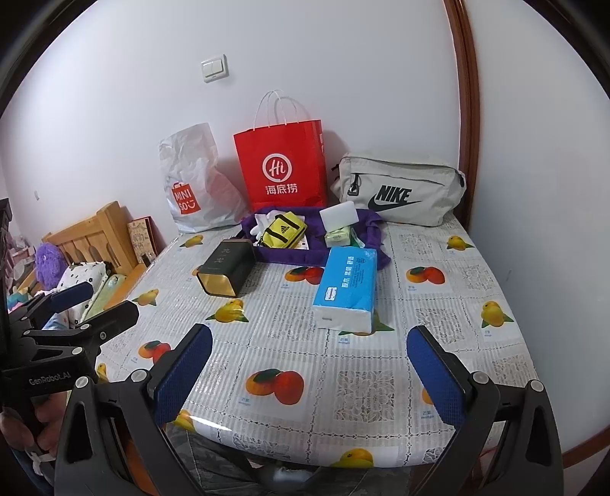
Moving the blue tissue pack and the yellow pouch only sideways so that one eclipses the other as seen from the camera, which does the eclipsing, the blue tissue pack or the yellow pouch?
The blue tissue pack.

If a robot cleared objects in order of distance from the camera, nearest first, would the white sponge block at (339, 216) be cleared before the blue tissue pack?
No.

